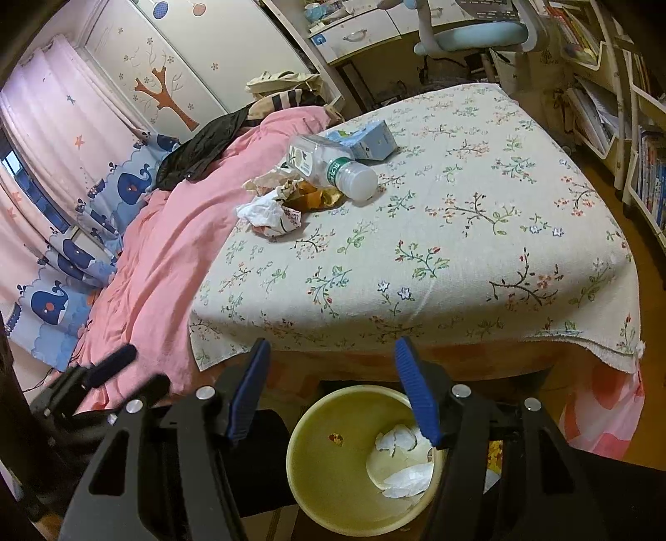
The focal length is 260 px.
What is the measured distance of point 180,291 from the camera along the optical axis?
353 millimetres

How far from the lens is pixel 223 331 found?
1.070ft

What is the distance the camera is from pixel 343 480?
0.365m

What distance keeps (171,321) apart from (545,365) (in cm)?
54.2

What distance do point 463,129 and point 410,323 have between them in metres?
0.279

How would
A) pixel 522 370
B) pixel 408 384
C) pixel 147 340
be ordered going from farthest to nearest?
pixel 147 340, pixel 522 370, pixel 408 384

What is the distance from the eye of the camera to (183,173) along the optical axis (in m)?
1.022

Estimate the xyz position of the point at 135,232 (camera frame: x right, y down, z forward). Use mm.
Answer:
(-1047, -250, 1040)

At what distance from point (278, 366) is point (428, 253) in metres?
0.351

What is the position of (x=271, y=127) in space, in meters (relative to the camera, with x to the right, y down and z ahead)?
(-0.204, -0.506, 0.724)

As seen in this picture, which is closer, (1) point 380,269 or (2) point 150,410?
(2) point 150,410

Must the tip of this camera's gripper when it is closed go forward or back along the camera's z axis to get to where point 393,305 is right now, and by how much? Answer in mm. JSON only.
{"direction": "forward", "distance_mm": 52}

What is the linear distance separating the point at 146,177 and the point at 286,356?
158.3 centimetres

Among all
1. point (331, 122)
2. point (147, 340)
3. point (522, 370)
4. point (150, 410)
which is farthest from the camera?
point (331, 122)

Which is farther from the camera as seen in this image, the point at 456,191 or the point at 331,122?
the point at 331,122

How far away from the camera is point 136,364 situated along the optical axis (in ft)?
0.941

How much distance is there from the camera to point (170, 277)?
0.369 meters

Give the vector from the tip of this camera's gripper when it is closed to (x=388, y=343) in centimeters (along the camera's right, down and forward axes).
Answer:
(4.8, 2.0, 8.7)

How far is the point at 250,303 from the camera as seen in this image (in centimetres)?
25.9

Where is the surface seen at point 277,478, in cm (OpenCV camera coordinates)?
(-9.0, 31.9, 31.1)

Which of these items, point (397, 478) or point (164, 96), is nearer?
point (397, 478)

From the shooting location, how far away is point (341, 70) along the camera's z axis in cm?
106.7

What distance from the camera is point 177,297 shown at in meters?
0.347

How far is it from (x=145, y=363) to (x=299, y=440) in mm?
257

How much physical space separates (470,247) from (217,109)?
1668 millimetres

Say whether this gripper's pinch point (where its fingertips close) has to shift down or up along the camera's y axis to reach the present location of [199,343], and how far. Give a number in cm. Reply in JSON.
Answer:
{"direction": "down", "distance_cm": 5.7}

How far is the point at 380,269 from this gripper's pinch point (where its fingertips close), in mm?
88
